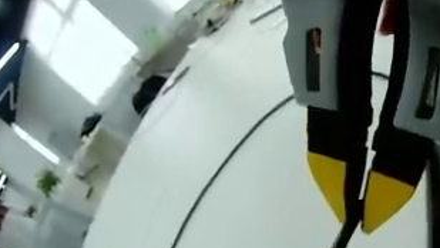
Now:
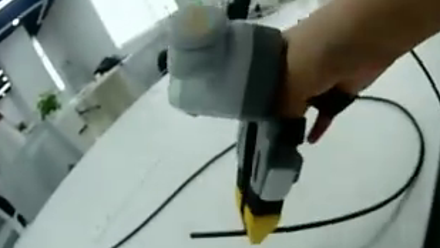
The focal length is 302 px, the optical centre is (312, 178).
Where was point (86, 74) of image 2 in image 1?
[74, 140]
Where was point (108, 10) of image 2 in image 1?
[74, 73]
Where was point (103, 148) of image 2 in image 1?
[107, 208]
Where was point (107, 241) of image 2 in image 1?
out of view
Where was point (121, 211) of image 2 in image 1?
out of view
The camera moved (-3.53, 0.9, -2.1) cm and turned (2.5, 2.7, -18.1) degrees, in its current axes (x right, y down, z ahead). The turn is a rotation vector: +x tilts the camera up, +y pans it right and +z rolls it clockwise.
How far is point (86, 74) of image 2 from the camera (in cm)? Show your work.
Match in image 1: (74, 140)
Lens distortion: too large to triangulate
Estimated depth ~ 399.7 cm
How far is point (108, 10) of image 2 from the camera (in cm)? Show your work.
Match in image 1: (74, 73)
Lens distortion: too large to triangulate
Estimated depth ~ 296.5 cm
